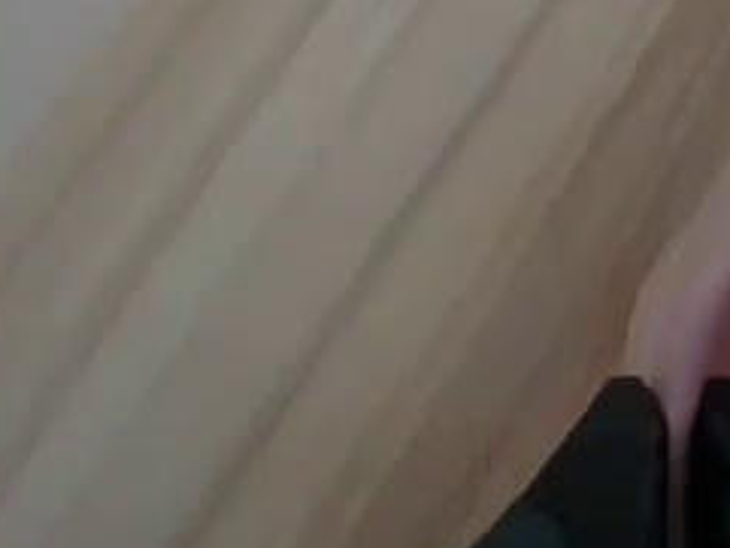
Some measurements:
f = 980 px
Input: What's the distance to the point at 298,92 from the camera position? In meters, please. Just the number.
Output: 0.204
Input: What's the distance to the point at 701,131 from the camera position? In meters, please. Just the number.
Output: 0.202
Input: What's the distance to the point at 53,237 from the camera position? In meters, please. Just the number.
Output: 0.197
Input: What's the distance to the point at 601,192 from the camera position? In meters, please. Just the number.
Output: 0.199
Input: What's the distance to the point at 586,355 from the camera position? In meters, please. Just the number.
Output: 0.192
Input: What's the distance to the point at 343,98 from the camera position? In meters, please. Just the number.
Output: 0.204
